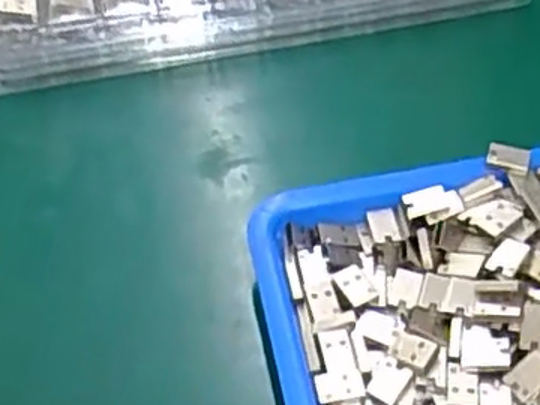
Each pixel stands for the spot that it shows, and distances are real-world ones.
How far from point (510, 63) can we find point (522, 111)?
1.10 inches

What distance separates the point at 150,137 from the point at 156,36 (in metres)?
0.059

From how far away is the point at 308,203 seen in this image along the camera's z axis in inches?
15.44

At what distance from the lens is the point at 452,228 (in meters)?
0.382

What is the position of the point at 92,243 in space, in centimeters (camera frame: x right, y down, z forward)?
(-7.9, 1.9, 41.1)

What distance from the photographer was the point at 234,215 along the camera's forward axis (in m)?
0.417

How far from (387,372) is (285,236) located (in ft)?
0.244

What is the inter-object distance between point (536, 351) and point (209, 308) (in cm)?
13.8

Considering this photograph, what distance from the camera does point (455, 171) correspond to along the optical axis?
0.395 meters

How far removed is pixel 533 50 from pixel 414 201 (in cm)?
16.4

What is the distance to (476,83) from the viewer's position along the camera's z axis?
1.682 feet

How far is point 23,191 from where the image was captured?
424 mm

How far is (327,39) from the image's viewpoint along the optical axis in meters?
0.495

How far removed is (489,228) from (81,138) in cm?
20.2

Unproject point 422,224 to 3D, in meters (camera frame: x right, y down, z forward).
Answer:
(0.065, 0.009, 0.385)

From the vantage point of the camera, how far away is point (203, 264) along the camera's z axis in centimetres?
40.3

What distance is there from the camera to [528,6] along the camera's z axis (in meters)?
0.502

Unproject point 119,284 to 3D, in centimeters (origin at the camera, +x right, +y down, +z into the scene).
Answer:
(-6.6, 3.6, 40.2)
